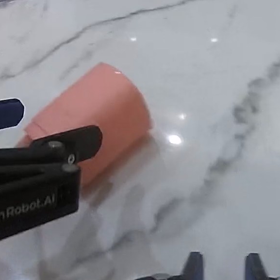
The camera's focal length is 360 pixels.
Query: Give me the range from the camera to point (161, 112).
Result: Depth: 28.3 cm.
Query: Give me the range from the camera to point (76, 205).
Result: Depth: 14.4 cm.
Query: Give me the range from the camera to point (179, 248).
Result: Depth: 21.0 cm.
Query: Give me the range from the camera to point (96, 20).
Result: Depth: 40.1 cm.
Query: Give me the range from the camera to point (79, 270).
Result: Depth: 21.8 cm.
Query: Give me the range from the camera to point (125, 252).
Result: Depth: 21.8 cm.
